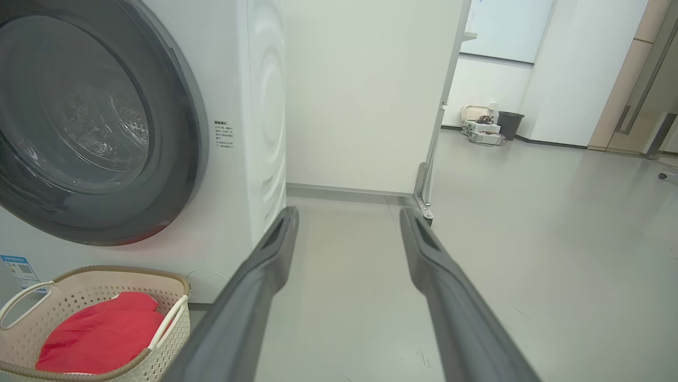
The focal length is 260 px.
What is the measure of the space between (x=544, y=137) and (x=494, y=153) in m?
1.084

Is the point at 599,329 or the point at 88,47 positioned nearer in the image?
the point at 88,47

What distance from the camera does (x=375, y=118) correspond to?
3.301 ft

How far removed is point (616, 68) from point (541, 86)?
0.649m

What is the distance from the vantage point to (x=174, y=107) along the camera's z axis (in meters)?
0.375

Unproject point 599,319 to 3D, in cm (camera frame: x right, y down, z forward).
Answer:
(74.1, 36.4, 68.9)

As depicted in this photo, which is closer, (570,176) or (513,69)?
(570,176)

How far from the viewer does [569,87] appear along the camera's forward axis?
2518mm

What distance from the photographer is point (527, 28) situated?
2650 mm

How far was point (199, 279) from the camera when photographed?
0.561m

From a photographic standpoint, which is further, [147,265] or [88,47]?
[147,265]

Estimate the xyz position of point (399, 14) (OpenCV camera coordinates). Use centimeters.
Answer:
(20.6, -57.1, 84.1)

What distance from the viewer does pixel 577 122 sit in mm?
2676

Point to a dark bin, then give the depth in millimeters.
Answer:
[510,125], 2772 millimeters

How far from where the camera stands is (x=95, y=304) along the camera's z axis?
1.726ft

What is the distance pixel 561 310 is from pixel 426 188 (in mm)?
617

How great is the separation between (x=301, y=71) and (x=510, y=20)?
2921 millimetres

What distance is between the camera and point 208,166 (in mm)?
448
